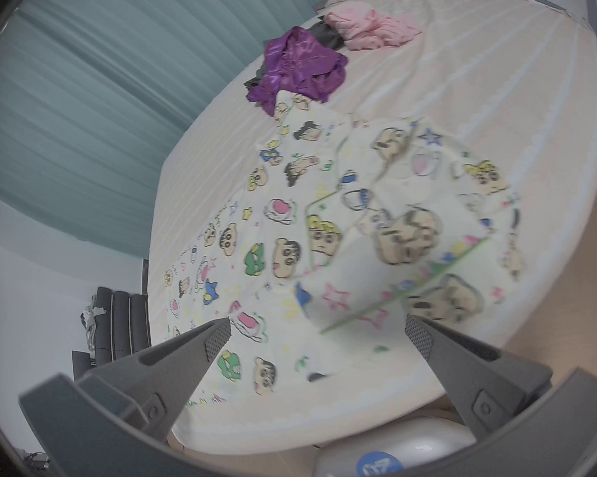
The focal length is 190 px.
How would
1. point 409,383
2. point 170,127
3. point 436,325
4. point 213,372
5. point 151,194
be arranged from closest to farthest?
point 436,325
point 409,383
point 213,372
point 170,127
point 151,194

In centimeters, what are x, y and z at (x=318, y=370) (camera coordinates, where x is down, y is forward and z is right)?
(12.9, 16.0, 1.8)

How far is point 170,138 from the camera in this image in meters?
1.204

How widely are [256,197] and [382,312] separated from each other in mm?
258

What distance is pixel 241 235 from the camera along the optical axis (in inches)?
11.97

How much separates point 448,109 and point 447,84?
6.2 centimetres

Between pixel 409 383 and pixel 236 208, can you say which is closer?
pixel 409 383

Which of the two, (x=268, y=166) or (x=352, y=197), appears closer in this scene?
(x=352, y=197)

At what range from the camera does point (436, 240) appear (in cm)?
10.5

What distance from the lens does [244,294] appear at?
0.849ft

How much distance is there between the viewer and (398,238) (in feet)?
0.400

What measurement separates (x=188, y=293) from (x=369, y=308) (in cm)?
37.2

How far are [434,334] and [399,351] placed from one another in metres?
0.090

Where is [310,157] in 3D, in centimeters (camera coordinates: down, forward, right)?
(-12.3, 26.7, 1.8)

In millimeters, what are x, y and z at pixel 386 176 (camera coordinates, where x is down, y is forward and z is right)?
(-68, 184, 96)

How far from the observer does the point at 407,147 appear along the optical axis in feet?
0.599

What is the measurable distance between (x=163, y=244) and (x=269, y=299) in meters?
0.520

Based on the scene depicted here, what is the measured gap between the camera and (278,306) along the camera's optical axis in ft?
0.674

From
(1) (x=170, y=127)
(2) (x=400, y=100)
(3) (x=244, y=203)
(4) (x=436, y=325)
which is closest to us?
(4) (x=436, y=325)

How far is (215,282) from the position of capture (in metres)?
0.301

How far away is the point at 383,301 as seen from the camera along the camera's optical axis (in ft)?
0.411

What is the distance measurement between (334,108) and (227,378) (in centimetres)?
46.3

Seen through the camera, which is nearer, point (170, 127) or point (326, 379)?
point (326, 379)
